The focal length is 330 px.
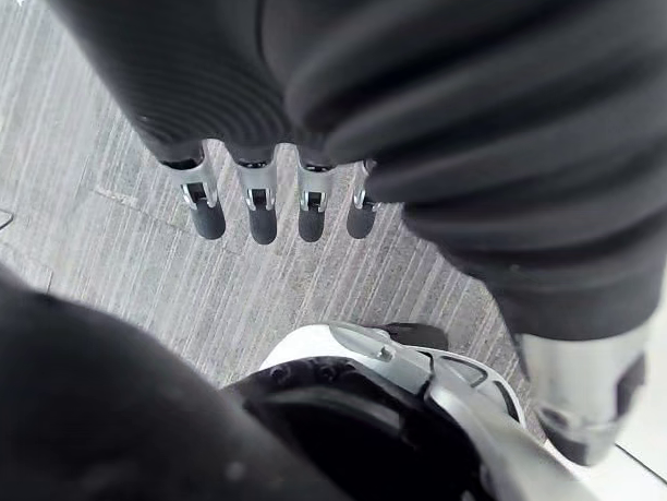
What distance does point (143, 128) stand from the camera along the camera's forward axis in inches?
3.52

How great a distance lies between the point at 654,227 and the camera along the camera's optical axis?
0.06 m

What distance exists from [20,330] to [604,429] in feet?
0.45

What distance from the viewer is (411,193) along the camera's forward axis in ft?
0.23

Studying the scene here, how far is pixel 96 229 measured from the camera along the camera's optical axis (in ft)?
2.20

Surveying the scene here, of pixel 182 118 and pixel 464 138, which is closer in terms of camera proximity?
pixel 464 138

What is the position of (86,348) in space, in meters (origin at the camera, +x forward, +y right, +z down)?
(0.067, -0.050, 0.020)

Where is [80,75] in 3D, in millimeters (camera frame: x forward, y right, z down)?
(672, -500, -343)

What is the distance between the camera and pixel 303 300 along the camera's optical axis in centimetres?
57.5

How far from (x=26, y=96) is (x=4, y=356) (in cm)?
92.9

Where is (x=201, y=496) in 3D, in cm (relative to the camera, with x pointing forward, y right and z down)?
(7.6, -3.1, 5.8)

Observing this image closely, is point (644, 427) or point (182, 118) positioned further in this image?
point (644, 427)

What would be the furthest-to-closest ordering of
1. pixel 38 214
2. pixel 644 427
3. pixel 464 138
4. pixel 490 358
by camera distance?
pixel 38 214 → pixel 490 358 → pixel 644 427 → pixel 464 138

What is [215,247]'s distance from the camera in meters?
0.61

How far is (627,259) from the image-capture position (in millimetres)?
62

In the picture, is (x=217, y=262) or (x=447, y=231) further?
(x=217, y=262)

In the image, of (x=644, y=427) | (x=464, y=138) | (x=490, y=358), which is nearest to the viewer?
(x=464, y=138)

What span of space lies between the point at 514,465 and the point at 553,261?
0.05m

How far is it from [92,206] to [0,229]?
25.8 centimetres

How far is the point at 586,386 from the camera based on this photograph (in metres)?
0.08

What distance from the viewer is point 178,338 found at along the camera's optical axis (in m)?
0.64

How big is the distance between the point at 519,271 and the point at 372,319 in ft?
1.62

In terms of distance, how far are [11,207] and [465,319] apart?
3.107 feet
